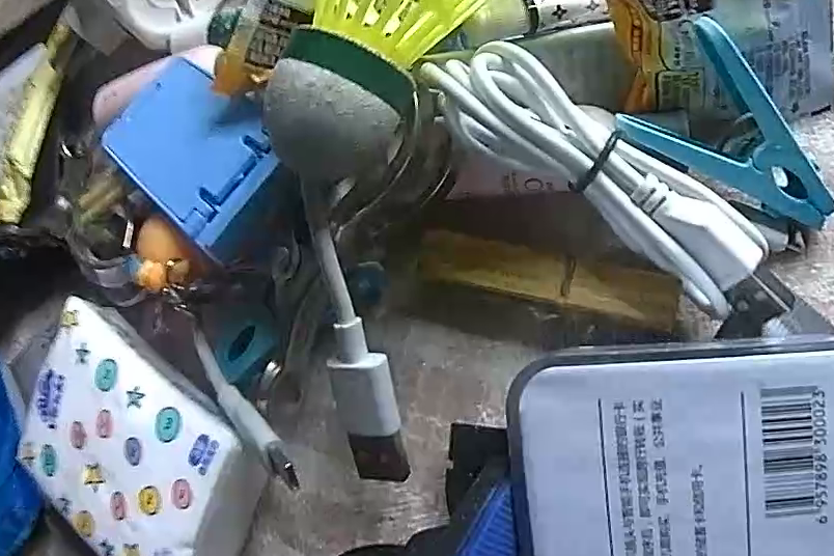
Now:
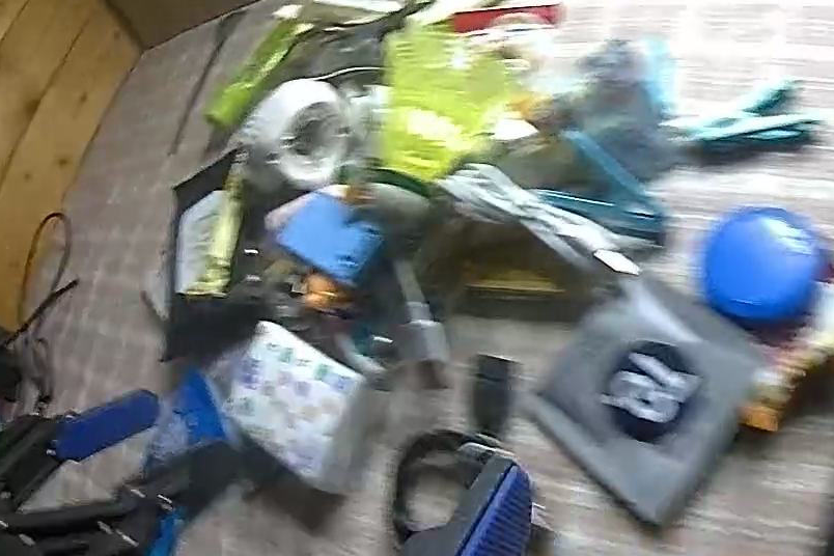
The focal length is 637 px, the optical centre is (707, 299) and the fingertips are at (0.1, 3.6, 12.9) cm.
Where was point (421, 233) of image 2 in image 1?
[366, 175]
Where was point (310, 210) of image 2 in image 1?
[160, 90]
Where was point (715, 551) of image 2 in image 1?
out of view
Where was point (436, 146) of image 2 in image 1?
out of view
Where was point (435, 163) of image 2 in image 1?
[418, 29]
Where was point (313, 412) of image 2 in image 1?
[157, 500]
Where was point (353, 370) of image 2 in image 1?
[223, 424]
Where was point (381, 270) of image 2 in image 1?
[277, 235]
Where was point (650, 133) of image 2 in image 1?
[813, 51]
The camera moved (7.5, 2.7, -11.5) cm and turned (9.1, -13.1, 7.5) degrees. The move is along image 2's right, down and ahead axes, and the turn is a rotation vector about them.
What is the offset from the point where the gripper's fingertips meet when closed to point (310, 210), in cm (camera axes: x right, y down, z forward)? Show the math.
Same point in image 1: (160, 90)
Lens distortion: too large to triangulate
Depth ≈ 26.9 cm
Right of the camera ≈ -19.7 cm
Down from the camera ≈ -4.4 cm
From the fingertips = (right, down, depth) - fingertips = (-19.7, -4.4, 26.9) - (0.1, 3.6, 12.9) = (-19.8, -8.0, 14.0) cm
Between the fingers? no
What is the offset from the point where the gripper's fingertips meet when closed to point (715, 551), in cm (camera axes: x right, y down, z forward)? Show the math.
Same point in image 1: out of view, so can't triangulate
Depth ≈ 21.0 cm
Right of the camera ≈ 0.3 cm
Down from the camera ≈ 8.8 cm
From the fingertips = (right, down, depth) - fingertips = (0.3, 8.8, 21.0) - (0.1, 3.6, 12.9) = (0.2, 5.2, 8.1) cm
Between the fingers? no
